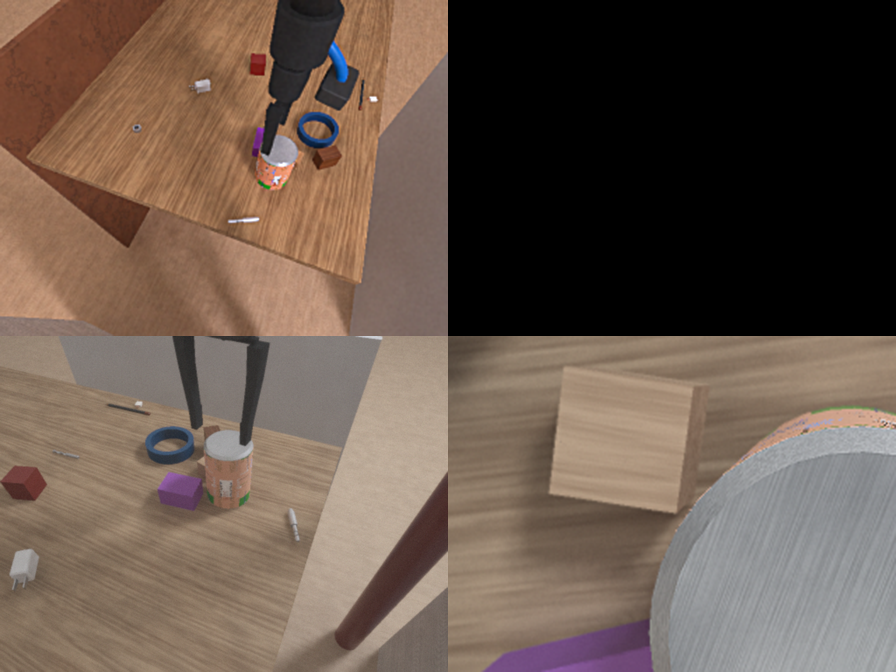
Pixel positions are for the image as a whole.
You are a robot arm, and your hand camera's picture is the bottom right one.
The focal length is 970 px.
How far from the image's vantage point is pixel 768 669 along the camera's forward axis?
16.8cm

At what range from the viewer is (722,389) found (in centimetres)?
27.3

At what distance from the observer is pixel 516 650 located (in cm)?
29.2

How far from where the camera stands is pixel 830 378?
10.54 inches
